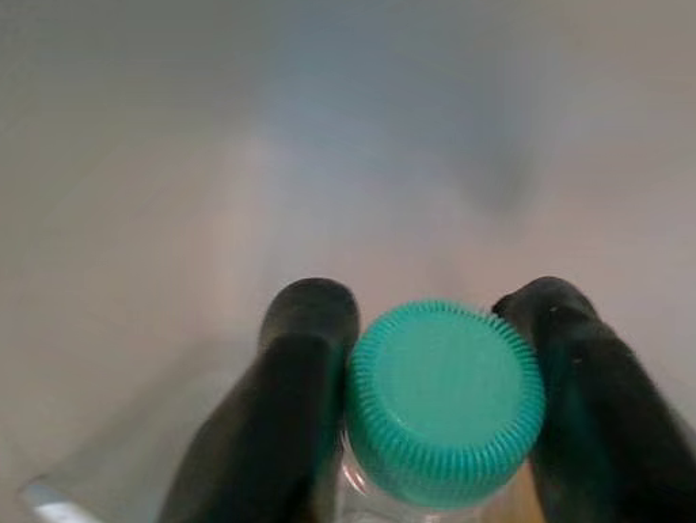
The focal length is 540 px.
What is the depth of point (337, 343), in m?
0.080
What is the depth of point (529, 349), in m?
0.084
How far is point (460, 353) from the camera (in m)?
0.082
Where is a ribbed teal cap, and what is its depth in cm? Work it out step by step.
Position in the image: (445, 391)
Opposite edges: (441, 507), (450, 303)
Apparent size = sqrt((450 - 441)**2 + (507 - 303)**2) = 204 px
True size ~ 3.1 cm
Distance from the camera = focal length * true size / apparent size = 540 * 3.1 / 204 = 8.2 cm
